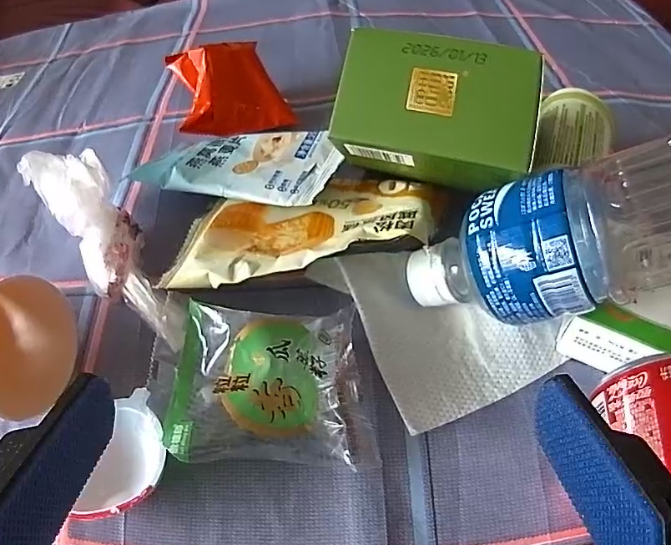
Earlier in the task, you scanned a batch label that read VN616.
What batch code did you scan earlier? VN616
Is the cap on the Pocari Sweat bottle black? No, the cap is white.
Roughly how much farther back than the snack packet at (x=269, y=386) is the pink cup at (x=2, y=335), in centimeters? Approximately 5.9 cm.
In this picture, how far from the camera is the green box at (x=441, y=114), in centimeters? Approximately 22.9 cm.
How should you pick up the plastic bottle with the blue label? Grip it gently around its body so the thin plastic does not get crushed.
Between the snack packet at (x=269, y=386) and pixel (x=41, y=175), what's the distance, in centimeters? Approximately 18.4 cm.
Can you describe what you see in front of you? Snack packets, a green box, a plastic bottle with a blue label, a red can, a paper towel and other items are spread on a checked cloth between two blue gripper fingers.
